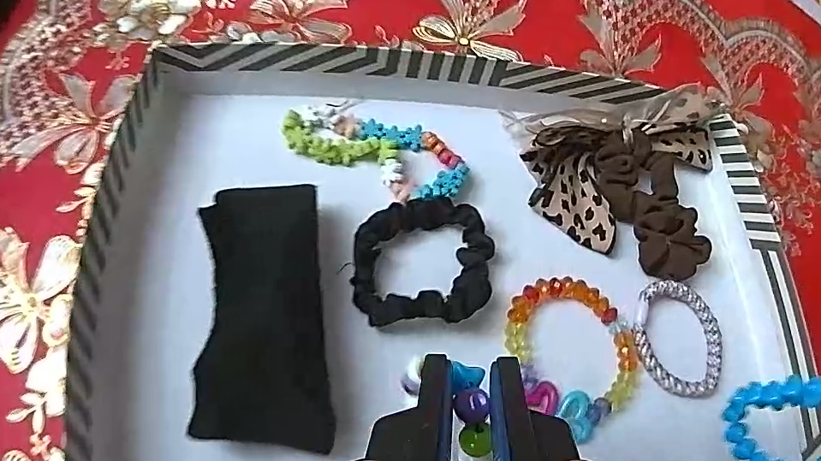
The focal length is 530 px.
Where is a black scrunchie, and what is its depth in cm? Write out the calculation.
Pixel: (471, 289)
Edges: (353, 265), (492, 257)
Size in pixels = √((492 − 353)² + (265 − 257)²) = 139 px
Real size ≈ 6.0 cm
Distance from the camera = focal length × real size / size in pixels = 530 × 6.0 / 139 = 22.9 cm
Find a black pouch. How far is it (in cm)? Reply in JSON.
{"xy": [261, 378], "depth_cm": 16.5}
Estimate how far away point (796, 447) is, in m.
0.224
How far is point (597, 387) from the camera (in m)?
0.228
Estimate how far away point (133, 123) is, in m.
0.198
